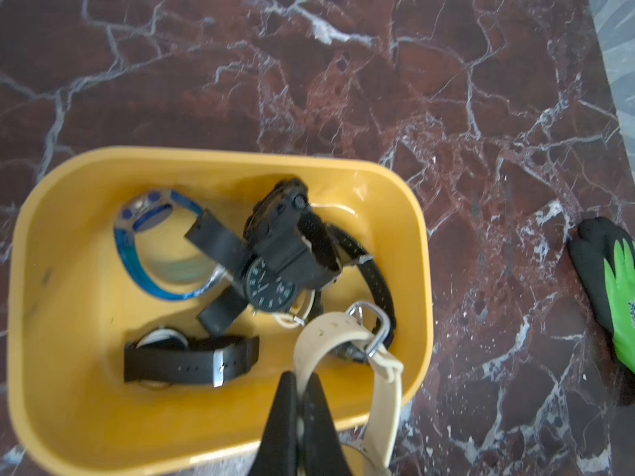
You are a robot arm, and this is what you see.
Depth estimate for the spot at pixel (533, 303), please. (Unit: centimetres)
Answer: ~32.8 cm
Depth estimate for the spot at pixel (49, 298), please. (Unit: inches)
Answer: ~5.5 in
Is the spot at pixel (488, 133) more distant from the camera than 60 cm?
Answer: no
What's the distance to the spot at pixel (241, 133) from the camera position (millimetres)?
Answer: ~229 mm
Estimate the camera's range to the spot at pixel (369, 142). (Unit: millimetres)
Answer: ~271 mm
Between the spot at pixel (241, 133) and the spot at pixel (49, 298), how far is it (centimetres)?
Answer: ~16.8 cm
